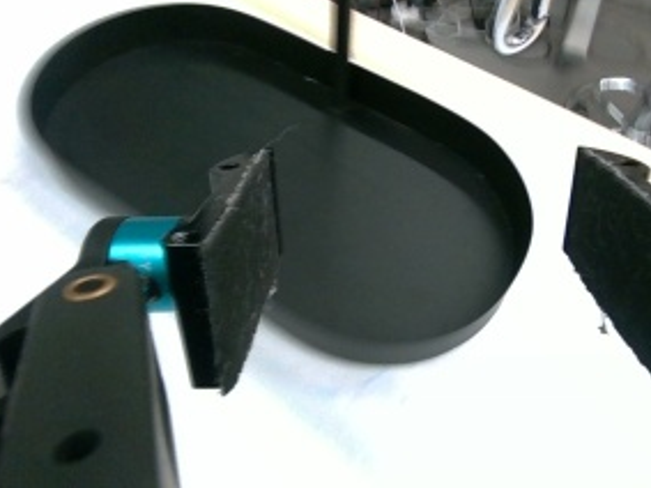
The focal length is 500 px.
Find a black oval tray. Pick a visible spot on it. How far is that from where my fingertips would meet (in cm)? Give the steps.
Where the fingertips would meet: pixel (423, 240), depth ≈ 11.2 cm
Black oval tray: pixel (182, 86), depth ≈ 33.3 cm
Ahead = object depth − fingertip depth = 33.3 − 11.2 = 22.1 cm
Right of the fingertips ≈ -14.2 cm
Down from the fingertips ≈ -9.0 cm
Total distance = √(ahead² + right² + down²) = √(22.1² + (-14.2)² + (-9.0)²) = 27.8 cm
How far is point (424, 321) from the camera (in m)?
0.25
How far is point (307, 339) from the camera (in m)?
0.23
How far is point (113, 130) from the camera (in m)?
0.30
